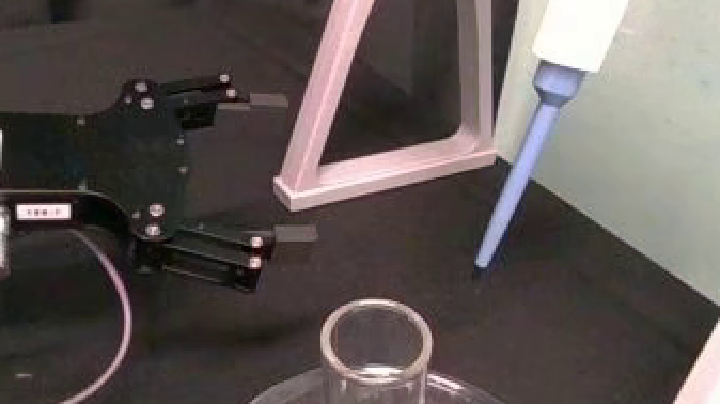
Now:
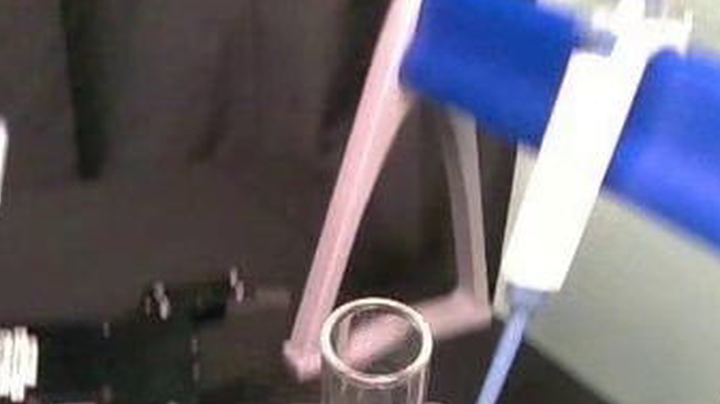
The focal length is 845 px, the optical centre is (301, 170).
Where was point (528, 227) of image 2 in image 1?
[565, 1]
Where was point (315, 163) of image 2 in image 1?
[304, 11]
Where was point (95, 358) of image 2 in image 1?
[66, 150]
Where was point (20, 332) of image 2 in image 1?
out of view
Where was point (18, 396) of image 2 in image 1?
out of view
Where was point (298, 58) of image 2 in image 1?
out of view
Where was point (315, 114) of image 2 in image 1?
out of view
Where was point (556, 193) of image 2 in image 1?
out of view
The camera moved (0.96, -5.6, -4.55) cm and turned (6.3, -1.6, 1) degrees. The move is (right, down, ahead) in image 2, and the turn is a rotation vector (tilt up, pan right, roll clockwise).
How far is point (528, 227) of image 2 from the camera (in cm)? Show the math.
In image 1: (565, 1)
Lens distortion: small
Corrected for the turn = (565, 1) rotated by (-6.3, 1.6, -1) degrees = (584, 90)
Parallax in y = 90 − 227 = -137 px
Pixels from centre = 90 − 170 = -80 px
Depth = (focal length × move down − pixels from centre × move ahead) ÷ parallax = (845 × (-5.6) − (-80) × (-4.55)) ÷ (-137) = (-4732 − 364) ÷ (-137) = -5096 ÷ (-137) = 37.2 cm
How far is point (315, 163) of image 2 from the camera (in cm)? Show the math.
In image 1: (304, 11)
Lens distortion: small
Corrected for the turn = (304, 11) rotated by (-6.3, 1.6, -1) degrees = (325, 105)
Parallax in y = 105 − 163 = -58 px
Pixels from centre = 105 − 170 = -65 px
Depth = (focal length × move down − pixels from centre × move ahead) ÷ parallax = (845 × (-5.6) − (-65) × (-4.55)) ÷ (-58) = (-4732 − 295.75) ÷ (-58) = -5027.75 ÷ (-58) = 86.7 cm
